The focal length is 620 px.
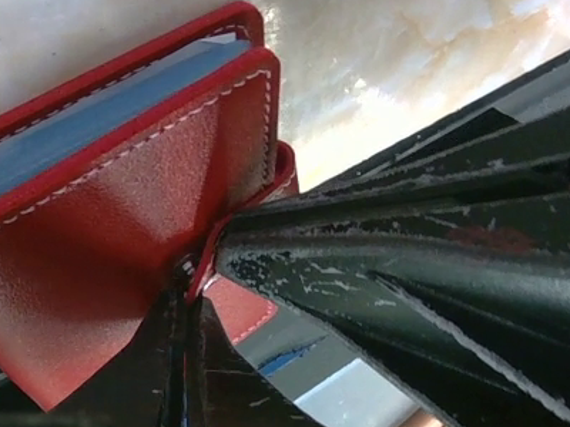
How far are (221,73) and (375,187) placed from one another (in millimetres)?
36

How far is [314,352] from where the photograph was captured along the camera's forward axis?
0.904ft

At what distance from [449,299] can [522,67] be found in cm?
13.6

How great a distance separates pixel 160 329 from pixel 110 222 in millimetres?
22

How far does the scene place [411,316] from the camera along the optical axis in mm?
128

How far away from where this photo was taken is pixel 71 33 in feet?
0.325

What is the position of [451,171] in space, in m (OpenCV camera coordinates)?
(0.028, -0.007, 0.115)

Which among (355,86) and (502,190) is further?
(355,86)

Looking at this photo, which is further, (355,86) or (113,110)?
(355,86)

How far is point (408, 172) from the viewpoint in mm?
120

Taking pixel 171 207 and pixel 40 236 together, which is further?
pixel 171 207

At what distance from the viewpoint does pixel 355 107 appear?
0.174m

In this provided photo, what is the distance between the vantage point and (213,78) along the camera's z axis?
0.354 feet

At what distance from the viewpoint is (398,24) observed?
0.526ft

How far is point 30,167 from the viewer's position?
96 mm

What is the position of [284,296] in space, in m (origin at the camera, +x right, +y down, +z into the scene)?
(-0.001, 0.018, 0.136)

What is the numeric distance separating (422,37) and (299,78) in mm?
42

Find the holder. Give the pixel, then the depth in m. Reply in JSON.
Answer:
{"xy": [138, 211], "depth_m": 0.113}
